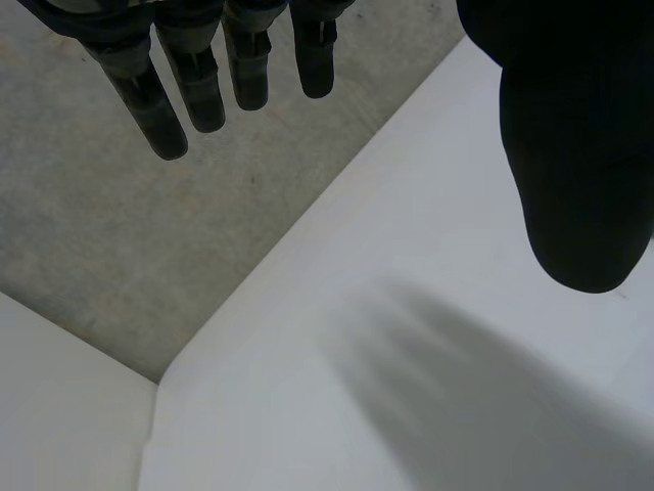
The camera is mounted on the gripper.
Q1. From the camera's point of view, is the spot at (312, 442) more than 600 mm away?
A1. No.

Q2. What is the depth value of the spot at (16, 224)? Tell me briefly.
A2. Approximately 558 mm.

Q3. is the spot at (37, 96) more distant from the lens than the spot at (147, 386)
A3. No.

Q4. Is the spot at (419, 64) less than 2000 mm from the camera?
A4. Yes.

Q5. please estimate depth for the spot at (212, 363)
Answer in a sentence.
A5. I'd estimate 525 mm.

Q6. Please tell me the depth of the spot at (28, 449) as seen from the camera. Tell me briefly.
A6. Somewhere near 400 mm.

